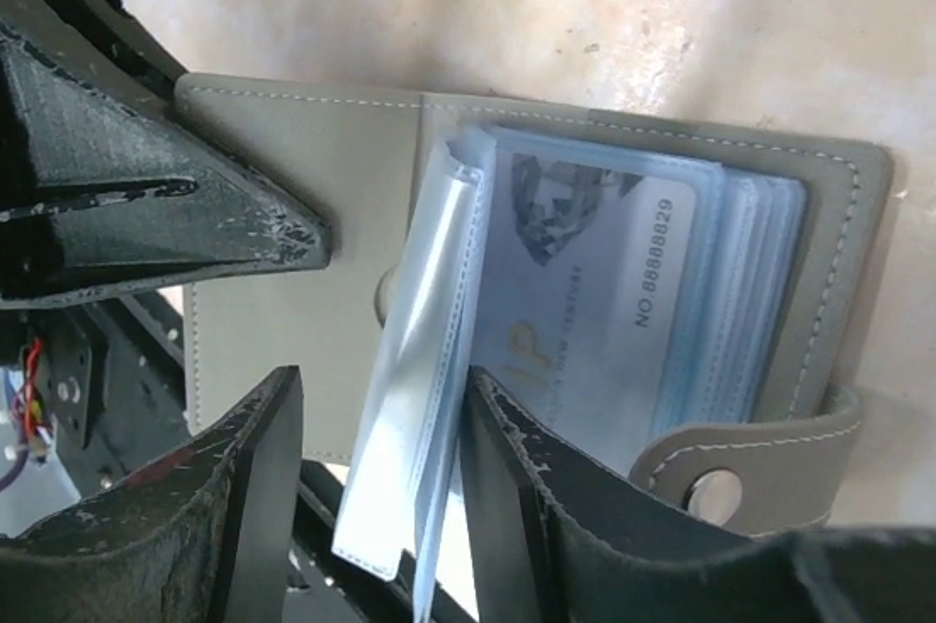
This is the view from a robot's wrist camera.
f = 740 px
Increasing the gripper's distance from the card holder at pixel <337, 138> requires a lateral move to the right.
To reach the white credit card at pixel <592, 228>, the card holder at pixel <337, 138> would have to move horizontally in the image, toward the right.
